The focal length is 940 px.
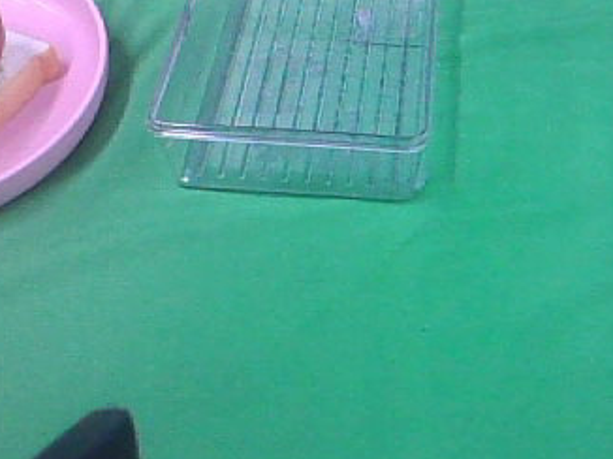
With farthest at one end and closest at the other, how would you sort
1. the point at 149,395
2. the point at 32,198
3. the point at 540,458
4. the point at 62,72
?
the point at 62,72
the point at 32,198
the point at 149,395
the point at 540,458

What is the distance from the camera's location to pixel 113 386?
40.4cm

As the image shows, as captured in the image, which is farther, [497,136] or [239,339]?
[497,136]

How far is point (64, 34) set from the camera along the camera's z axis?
53.4 centimetres

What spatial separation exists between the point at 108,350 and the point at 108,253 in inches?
2.10

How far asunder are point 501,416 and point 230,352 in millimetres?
118

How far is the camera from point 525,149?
1.566 feet

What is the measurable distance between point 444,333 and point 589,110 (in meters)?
0.166

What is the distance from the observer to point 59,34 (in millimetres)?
535

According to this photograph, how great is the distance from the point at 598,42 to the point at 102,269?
302 mm

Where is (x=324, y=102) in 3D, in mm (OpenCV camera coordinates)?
(10, -68, 506)

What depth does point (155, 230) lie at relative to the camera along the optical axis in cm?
45.6

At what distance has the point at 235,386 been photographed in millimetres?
400

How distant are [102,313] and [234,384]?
0.071 meters

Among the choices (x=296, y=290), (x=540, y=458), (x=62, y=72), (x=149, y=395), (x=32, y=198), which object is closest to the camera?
(x=540, y=458)

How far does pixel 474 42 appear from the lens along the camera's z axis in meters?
0.533

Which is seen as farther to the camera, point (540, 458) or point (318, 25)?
point (318, 25)

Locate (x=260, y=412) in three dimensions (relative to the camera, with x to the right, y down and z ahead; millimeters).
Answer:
(-19, 75, 391)

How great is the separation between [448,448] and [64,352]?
0.168m

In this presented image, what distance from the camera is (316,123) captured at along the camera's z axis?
1.632ft

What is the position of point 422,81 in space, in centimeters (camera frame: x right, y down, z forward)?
(6.3, -8.0, 50.6)

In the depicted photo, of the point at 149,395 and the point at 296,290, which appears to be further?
the point at 296,290

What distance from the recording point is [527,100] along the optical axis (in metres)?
0.500
